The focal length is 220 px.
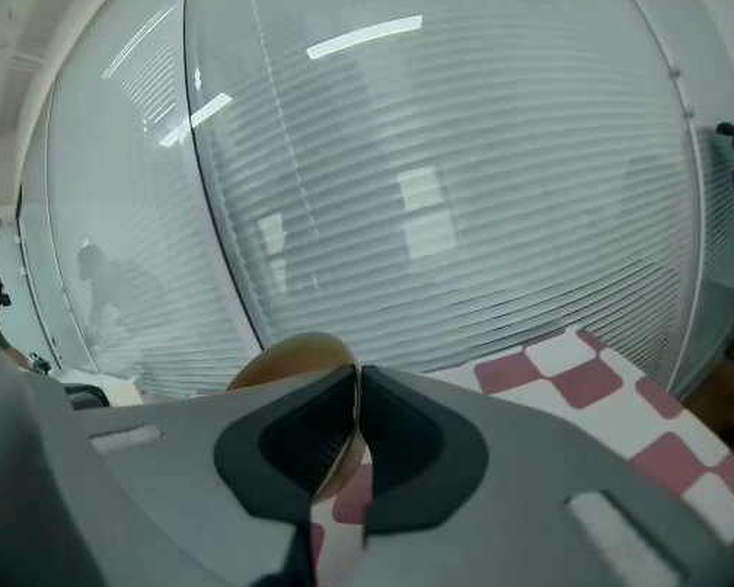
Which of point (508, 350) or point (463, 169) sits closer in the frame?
point (463, 169)

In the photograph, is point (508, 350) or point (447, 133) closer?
point (447, 133)

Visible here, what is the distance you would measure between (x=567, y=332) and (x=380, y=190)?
362mm

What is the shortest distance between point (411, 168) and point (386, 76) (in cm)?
13.9

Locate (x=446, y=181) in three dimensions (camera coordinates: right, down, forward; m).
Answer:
(0.108, -0.148, 0.261)

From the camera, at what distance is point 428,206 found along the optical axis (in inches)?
10.91

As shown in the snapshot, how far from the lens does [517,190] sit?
0.822 feet

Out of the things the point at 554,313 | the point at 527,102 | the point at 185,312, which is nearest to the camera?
the point at 527,102

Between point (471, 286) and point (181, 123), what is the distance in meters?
0.558

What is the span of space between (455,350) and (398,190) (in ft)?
0.879

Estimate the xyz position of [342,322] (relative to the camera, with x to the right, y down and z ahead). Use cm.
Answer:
(-3.9, 4.8, 35.8)

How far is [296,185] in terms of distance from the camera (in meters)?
0.287

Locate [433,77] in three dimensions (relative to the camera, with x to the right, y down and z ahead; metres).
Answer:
(0.092, -0.287, 0.207)

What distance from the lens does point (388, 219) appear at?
0.291 metres

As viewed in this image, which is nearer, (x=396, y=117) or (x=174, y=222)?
(x=396, y=117)

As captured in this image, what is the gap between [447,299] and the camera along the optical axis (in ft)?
1.058

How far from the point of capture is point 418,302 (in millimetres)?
330

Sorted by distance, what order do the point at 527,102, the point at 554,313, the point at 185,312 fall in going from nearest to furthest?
the point at 527,102 < the point at 554,313 < the point at 185,312

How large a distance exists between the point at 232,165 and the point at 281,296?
233 mm

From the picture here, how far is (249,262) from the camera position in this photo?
0.342m

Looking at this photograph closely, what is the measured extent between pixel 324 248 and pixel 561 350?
0.380m

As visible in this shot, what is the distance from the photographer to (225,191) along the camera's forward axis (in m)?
0.302

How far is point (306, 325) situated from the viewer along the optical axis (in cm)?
37.0
